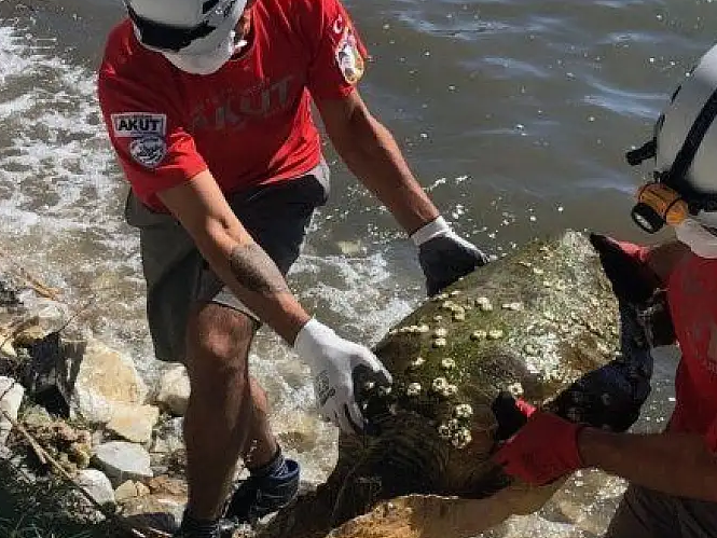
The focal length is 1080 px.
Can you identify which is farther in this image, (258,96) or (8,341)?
(8,341)

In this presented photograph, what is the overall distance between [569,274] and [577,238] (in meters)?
0.19

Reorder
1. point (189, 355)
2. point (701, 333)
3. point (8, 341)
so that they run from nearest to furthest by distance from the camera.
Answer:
point (701, 333), point (189, 355), point (8, 341)

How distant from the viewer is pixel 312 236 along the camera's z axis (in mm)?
6081

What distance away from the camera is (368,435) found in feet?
10.1

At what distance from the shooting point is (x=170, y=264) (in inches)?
143

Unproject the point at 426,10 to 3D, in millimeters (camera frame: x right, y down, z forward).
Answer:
(541, -2060, 8575)

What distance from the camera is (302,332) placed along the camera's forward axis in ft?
10.0

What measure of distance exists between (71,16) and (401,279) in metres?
4.37

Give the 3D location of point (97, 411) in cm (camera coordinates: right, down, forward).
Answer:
(-102, 56, 422)

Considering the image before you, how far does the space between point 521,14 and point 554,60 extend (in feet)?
2.69

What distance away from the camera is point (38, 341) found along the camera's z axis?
455 cm

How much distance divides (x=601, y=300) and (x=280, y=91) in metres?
1.22

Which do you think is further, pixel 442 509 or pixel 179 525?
pixel 179 525

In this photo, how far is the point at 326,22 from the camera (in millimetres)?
3480

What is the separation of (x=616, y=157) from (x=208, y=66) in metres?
4.11

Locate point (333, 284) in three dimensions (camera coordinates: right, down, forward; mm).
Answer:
(-131, 80, 5686)

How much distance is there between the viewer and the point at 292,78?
11.5ft

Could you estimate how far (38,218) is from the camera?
6001 mm

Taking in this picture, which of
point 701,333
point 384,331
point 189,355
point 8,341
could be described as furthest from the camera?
point 384,331

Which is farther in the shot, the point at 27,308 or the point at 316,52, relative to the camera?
the point at 27,308

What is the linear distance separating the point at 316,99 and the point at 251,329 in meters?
0.81

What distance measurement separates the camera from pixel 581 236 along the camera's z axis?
3569 millimetres
